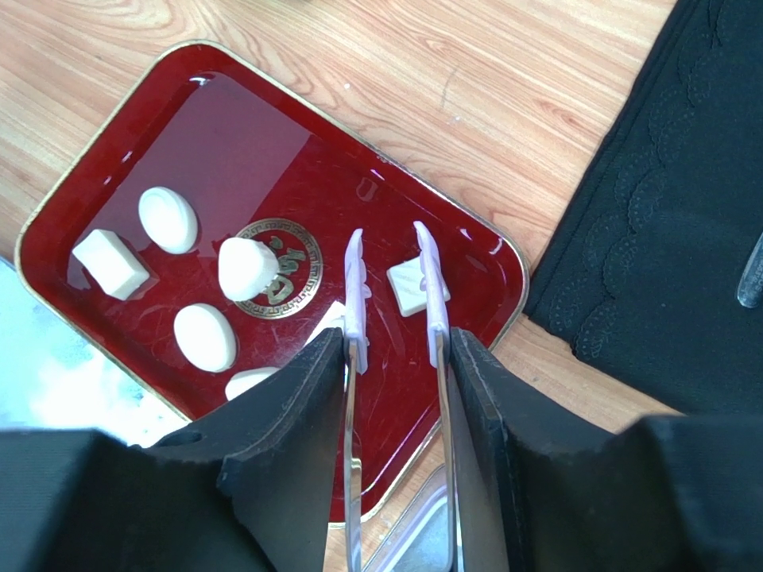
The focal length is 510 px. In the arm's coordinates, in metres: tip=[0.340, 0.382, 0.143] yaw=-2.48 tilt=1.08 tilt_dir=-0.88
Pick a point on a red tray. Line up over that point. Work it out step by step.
Red tray: pixel (211, 133)
Going straight down, the gripper lands at: (410, 360)
Error right in the picture ≈ -0.111 m
Error up in the picture ≈ 0.129 m
Picture right, in the arm's axes = (cos(yaw), sin(yaw)) = (cos(-2.48), sin(-2.48)) = (-0.789, -0.614)
Picture up, in the arm's axes = (-sin(yaw), cos(yaw)) = (0.614, -0.789)
Move = error right * picture right + error up * picture up = -0.111 * (-0.789, -0.614) + 0.129 * (0.614, -0.789) = (0.167, -0.034) m
New position = tip + move = (0.340, 0.382) + (0.167, -0.034) = (0.507, 0.348) m
Distance to move = sqrt(0.167^2 + (-0.034)^2) = 0.170 m
Lined up to begin with (within 0.02 m)? 0.170 >= 0.02, so no
